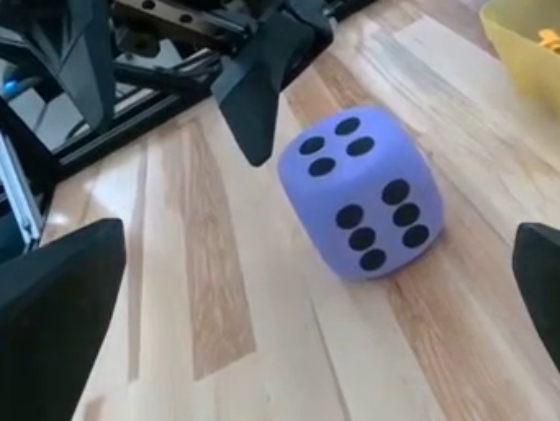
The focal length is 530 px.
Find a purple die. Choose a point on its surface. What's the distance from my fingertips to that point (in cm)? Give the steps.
Where the fingertips would meet: at (324, 241), depth ≈ 10.9 cm
Purple die: at (357, 181), depth ≈ 29.3 cm
Ahead = object depth - fingertip depth = 29.3 - 10.9 = 18.4 cm
Right of the fingertips ≈ 3.6 cm
Down from the fingertips ≈ -0.2 cm
Straight-line distance = sqrt(ahead^2 + right^2 + down^2) = sqrt(18.4^2 + 3.6^2 + (-0.2)^2) = 18.7 cm
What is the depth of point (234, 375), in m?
0.328
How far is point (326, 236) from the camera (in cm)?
30.5
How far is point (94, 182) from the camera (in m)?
0.657
